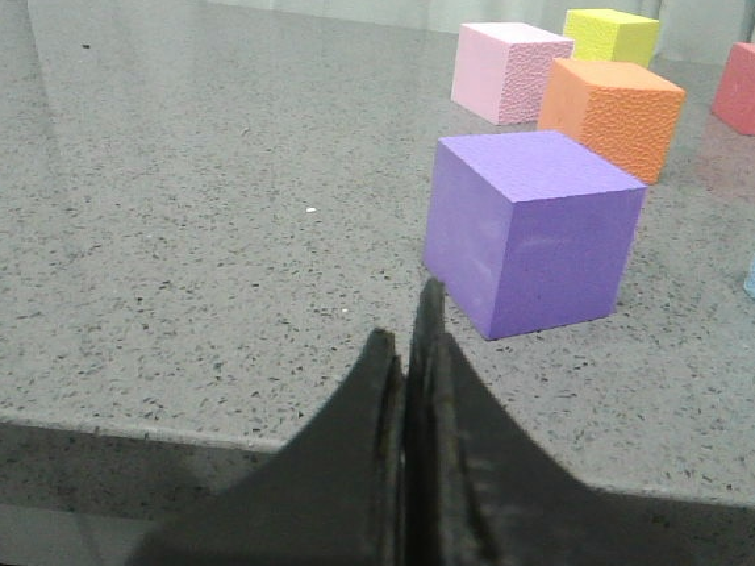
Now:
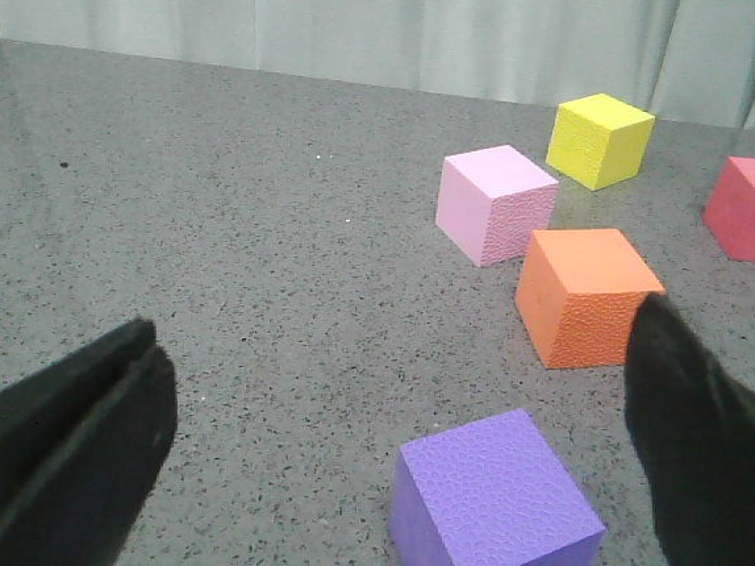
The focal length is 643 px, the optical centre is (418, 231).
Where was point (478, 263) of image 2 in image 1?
[495, 122]
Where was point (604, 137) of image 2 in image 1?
[613, 32]
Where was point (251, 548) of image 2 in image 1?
[286, 264]
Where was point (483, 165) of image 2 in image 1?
[498, 28]
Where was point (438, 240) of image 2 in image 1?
[454, 109]
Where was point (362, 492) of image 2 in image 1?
[394, 240]
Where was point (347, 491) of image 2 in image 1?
[379, 238]
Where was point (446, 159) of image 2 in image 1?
[463, 24]
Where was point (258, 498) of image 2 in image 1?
[290, 236]
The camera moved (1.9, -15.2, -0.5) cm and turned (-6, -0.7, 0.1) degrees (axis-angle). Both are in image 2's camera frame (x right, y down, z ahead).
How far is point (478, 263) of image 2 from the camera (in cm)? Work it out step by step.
In image 1: (495, 122)
Lens distortion: small
Without the rotation = (495, 122) rotated by (6, 0.7, -0.1) degrees = (505, 51)
Shift in y = 51 - 263 = -212 px
Pixels from centre = 51 - 231 = -180 px
Depth = (focal length · move down - pixels from centre · move ahead) / shift = (643 · (-15.2) - (-180) · (-0.5)) / (-212) = (-9773.6 - 90) / (-212) = -9863.6 / (-212) = 46.5 cm
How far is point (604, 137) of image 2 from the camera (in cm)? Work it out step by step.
In image 1: (613, 32)
Lens distortion: small
Without the rotation = (613, 32) rotated by (6, 0.7, -0.1) degrees = (629, -46)
Shift in y = -46 - 137 = -183 px
Pixels from centre = -46 - 231 = -277 px
Depth = (focal length · move down - pixels from centre · move ahead) / shift = (643 · (-15.2) - (-277) · (-0.5)) / (-183) = (-9773.6 - 138.5) / (-183) = -9912.1 / (-183) = 54.2 cm
